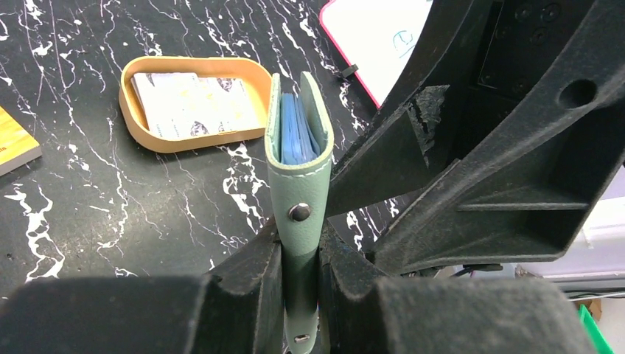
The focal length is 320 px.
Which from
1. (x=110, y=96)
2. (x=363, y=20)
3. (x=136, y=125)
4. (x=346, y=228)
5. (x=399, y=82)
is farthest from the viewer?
(x=363, y=20)

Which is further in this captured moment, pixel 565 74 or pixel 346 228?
pixel 346 228

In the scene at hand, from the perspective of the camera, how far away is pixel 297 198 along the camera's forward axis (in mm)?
90

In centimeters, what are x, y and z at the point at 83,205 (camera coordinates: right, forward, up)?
(-21.3, 30.1, -2.4)

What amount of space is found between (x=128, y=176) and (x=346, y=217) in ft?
0.986

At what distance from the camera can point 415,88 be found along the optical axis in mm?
130

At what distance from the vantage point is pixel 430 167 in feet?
0.516

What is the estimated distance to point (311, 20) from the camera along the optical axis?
60.2cm

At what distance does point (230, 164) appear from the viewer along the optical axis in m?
0.405

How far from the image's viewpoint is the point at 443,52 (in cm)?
12.7

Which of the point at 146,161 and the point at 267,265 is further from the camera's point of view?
the point at 146,161

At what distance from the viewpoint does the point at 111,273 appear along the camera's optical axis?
0.973 feet

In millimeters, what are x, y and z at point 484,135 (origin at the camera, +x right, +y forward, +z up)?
(81, 144, 20)

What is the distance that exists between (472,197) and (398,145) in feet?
0.132

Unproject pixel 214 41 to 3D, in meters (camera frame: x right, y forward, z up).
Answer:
(-0.132, 0.454, 0.198)

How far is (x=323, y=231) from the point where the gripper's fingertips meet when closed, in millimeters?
36

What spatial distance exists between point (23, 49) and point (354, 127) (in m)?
0.449

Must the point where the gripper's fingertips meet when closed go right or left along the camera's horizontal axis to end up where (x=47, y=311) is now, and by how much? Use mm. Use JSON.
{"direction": "left", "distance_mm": 23}

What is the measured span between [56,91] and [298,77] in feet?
1.079

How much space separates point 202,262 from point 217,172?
0.110 meters

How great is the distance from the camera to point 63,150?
30.6 centimetres

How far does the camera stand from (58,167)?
29.9 centimetres

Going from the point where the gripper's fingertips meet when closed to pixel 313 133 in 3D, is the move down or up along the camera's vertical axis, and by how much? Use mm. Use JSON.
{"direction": "up", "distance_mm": 33}

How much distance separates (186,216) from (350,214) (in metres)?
0.248

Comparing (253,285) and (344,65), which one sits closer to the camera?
(253,285)

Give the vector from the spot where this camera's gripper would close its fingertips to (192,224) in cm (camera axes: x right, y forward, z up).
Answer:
(-12.5, 20.5, -3.2)

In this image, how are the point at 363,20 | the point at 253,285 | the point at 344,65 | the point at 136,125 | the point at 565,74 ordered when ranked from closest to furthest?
the point at 253,285 → the point at 565,74 → the point at 136,125 → the point at 363,20 → the point at 344,65
